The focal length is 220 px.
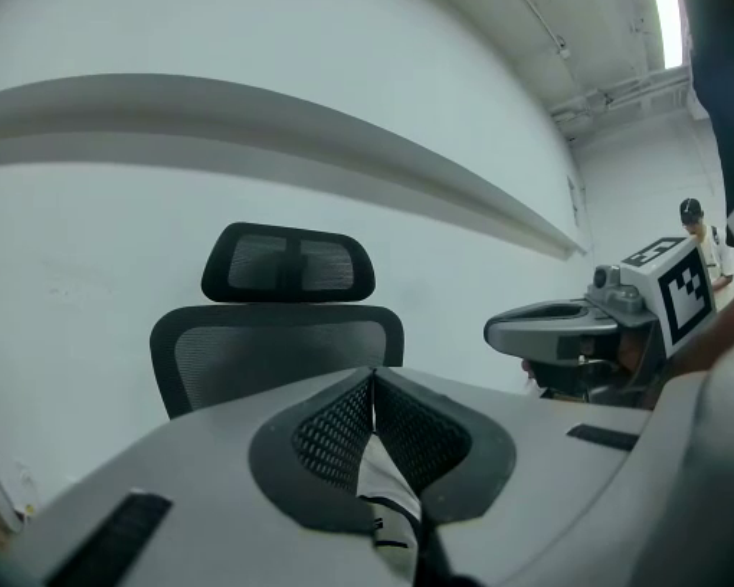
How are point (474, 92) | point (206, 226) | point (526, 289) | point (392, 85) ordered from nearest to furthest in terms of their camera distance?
point (206, 226) → point (392, 85) → point (474, 92) → point (526, 289)

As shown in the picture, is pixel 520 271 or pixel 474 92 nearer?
pixel 474 92

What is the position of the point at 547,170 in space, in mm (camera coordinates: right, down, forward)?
(1363, -877, 1175)

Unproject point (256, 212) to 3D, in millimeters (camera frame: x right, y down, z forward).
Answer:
(-275, -196, 480)

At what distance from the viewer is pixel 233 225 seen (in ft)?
1.246

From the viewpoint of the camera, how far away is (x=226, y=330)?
371 mm

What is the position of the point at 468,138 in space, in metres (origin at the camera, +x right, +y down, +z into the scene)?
(0.390, -0.577, 0.651)

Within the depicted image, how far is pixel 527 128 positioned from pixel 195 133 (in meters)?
1.856

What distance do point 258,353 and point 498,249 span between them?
1135 millimetres

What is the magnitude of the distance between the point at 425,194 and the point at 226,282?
0.706 metres

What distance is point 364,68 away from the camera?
16.88 inches

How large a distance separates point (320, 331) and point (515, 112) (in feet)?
5.676

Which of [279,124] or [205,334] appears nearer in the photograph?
[205,334]

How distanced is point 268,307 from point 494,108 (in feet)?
4.519

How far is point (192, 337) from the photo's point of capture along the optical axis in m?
0.334

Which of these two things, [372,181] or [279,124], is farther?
[372,181]

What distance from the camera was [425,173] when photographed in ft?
2.261

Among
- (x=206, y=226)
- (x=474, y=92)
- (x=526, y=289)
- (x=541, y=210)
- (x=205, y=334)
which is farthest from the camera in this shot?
(x=526, y=289)

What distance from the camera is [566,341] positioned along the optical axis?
109 mm

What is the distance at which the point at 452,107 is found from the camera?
0.614 m

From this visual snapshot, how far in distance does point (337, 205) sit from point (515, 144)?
112.6 centimetres

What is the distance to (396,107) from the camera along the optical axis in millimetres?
485

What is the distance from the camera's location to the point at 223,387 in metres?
0.364
